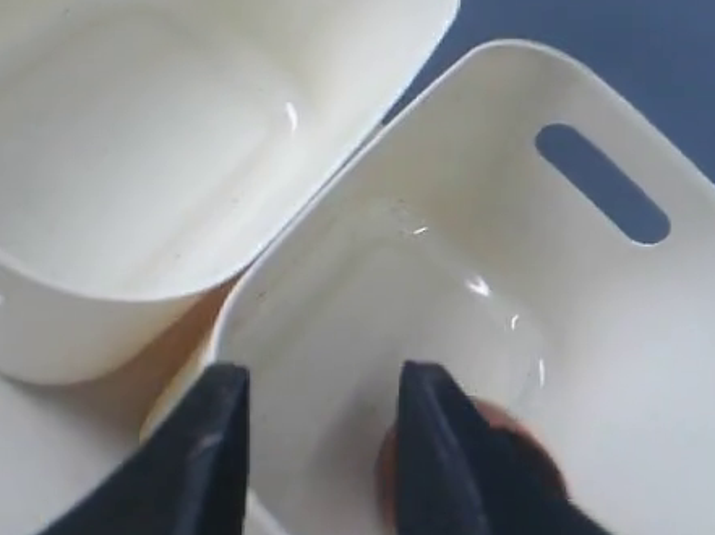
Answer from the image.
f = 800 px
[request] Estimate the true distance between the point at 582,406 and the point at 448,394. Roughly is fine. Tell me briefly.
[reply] About 13 inches, straight-line.
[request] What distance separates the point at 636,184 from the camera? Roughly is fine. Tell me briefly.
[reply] Around 15 inches.
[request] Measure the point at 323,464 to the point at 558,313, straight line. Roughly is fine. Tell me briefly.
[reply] Close to 6 inches.
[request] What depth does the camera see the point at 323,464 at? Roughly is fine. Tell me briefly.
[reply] Close to 15 inches.
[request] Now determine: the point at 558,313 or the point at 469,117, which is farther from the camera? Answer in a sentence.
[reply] The point at 558,313 is further away.
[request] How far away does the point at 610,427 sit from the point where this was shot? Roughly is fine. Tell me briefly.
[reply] 15 inches, roughly.
